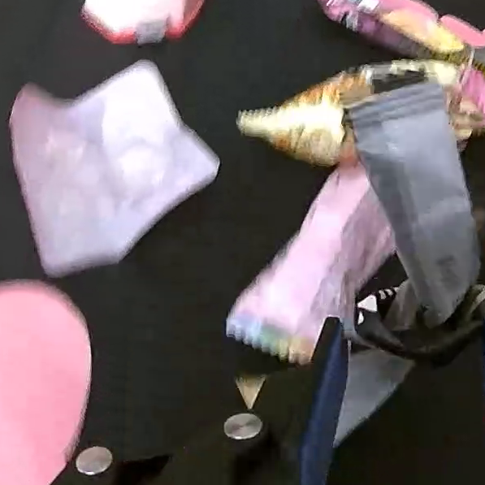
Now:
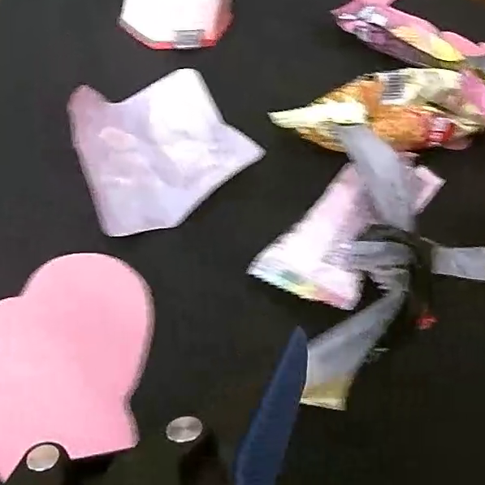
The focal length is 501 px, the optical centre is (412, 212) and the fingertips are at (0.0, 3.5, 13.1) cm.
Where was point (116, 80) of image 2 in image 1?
[70, 78]
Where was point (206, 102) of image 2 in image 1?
[165, 103]
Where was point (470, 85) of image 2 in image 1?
[469, 81]
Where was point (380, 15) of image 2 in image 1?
out of view
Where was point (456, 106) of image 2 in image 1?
[451, 106]
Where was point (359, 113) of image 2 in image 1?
[337, 116]
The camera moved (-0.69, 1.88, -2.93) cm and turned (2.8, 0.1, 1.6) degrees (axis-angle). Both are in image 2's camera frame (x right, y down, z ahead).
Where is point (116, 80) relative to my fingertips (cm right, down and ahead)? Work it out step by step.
In image 1: (70, 78)
Lens distortion: too large to triangulate
Estimated depth ≈ 21.4 cm
Right of the camera ≈ -14.9 cm
Down from the camera ≈ -6.7 cm
From the fingertips = (right, down, depth) - fingertips = (-14.9, -6.7, 21.4) - (0.0, 3.5, 13.1) = (-14.9, -10.2, 8.3) cm
If I closed now, would that point be between the fingertips? no
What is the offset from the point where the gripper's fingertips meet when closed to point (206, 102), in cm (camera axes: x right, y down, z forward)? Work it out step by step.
In image 1: (165, 103)
Lens distortion: too large to triangulate
Estimated depth ≈ 21.4 cm
Right of the camera ≈ -9.5 cm
Down from the camera ≈ -5.1 cm
From the fingertips = (right, down, depth) - fingertips = (-9.5, -5.1, 21.4) - (0.0, 3.5, 13.1) = (-9.5, -8.6, 8.3) cm
If I closed now, would that point be between the fingertips? no
